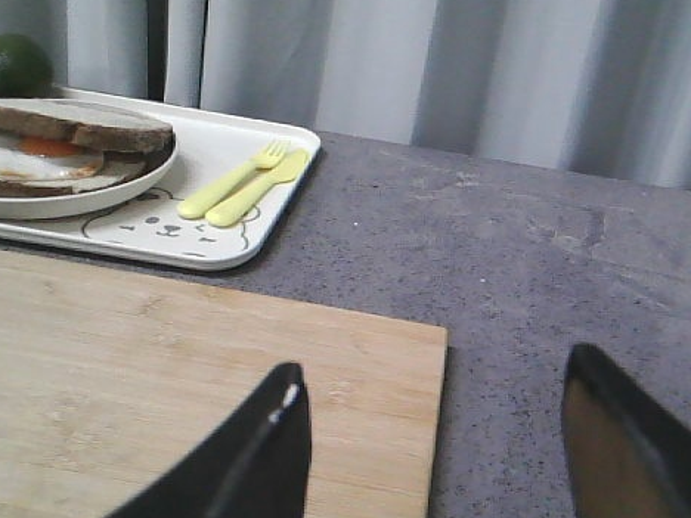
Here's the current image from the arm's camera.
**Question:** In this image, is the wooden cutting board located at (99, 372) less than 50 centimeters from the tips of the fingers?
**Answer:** yes

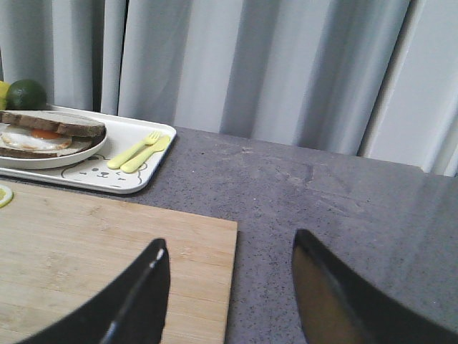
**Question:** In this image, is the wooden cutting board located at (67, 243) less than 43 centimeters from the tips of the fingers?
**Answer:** yes

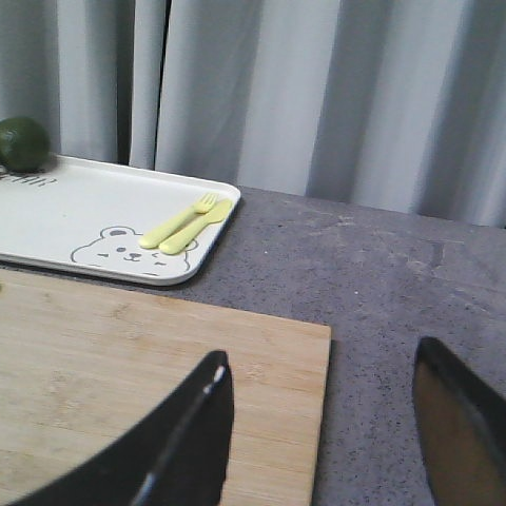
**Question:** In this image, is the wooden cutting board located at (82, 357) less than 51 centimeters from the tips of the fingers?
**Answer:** yes

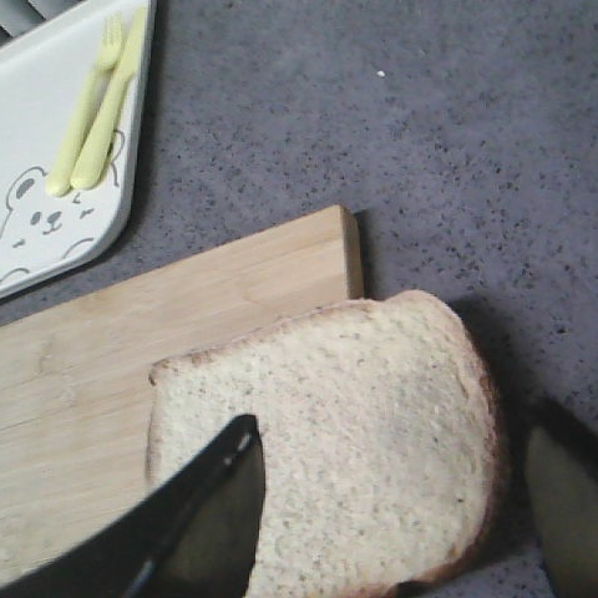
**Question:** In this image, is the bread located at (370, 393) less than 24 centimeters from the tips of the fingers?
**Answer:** yes

